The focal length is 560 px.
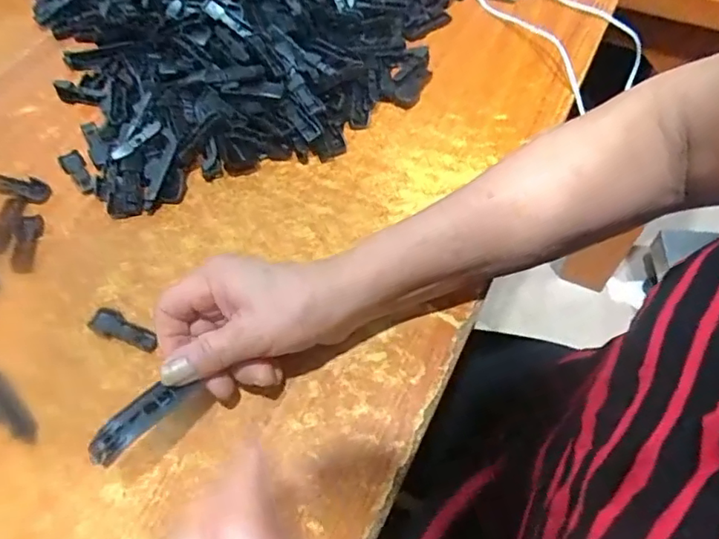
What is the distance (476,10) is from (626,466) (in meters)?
0.493

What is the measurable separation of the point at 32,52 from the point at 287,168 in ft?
1.061

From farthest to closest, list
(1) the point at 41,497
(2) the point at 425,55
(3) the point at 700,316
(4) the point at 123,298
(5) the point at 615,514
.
(2) the point at 425,55 > (4) the point at 123,298 > (1) the point at 41,497 > (3) the point at 700,316 > (5) the point at 615,514

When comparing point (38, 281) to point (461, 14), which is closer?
point (38, 281)

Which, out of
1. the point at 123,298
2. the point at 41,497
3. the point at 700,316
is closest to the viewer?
the point at 700,316

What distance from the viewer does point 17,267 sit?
42.2cm

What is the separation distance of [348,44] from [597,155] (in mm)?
280

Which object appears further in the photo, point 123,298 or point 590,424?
point 123,298

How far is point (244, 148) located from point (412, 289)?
0.206 metres

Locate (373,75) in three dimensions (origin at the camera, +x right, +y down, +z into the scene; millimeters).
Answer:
(13, -172, 492)

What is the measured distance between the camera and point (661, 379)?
22.6 centimetres

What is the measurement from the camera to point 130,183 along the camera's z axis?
1.458ft

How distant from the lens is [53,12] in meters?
0.582

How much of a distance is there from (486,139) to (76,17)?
0.440m

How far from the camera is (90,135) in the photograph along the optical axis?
0.482 metres

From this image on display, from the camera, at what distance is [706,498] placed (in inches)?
7.19

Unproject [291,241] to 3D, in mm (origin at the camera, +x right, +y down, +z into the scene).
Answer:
(-52, -21, 425)

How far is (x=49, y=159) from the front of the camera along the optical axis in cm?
47.8

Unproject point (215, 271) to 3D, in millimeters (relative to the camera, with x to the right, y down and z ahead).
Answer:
(-86, 1, 332)

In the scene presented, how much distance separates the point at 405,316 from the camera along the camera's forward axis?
385mm

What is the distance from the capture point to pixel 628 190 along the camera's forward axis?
323 mm

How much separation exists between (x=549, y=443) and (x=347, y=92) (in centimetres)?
31.5

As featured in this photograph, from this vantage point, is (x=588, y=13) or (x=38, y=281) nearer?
(x=38, y=281)
